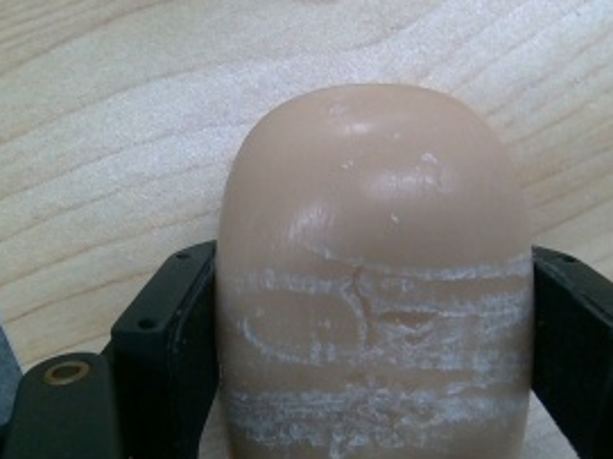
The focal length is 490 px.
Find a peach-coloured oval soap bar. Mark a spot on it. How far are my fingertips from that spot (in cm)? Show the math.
Where the fingertips would meet: pixel (362, 280), depth ≈ 11.2 cm
Peach-coloured oval soap bar: pixel (374, 258), depth ≈ 6.8 cm
Ahead = object depth - fingertip depth = 6.8 - 11.2 = -4.4 cm
Right of the fingertips ≈ -0.2 cm
Down from the fingertips ≈ -0.4 cm
Total distance = sqrt(ahead^2 + right^2 + down^2) = sqrt((-4.4)^2 + (-0.2)^2 + (-0.4)^2) = 4.4 cm
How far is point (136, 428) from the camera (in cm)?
6.9
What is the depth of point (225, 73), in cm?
10.1
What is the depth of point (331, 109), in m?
0.073
